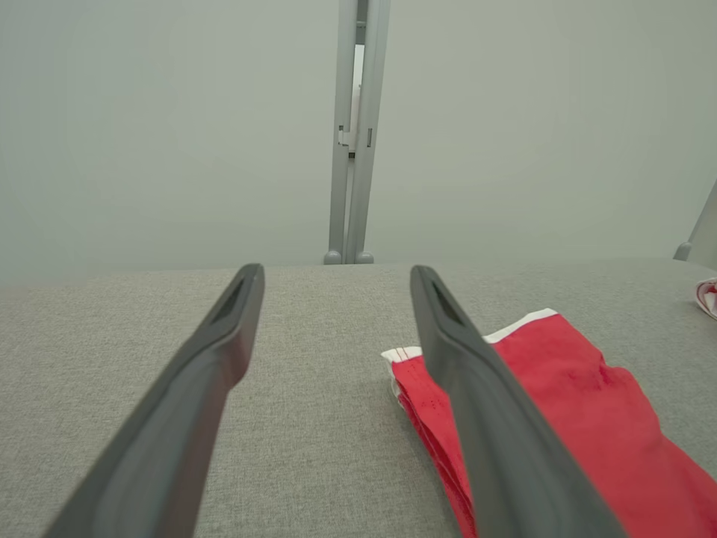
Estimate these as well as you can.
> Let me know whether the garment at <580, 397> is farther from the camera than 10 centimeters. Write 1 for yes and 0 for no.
1
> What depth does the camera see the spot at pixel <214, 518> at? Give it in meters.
0.190 meters
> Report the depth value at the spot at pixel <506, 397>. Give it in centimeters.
7.2 centimeters
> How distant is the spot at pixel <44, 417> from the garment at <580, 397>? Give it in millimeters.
363 millimeters
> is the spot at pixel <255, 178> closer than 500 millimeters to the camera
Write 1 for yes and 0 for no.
0
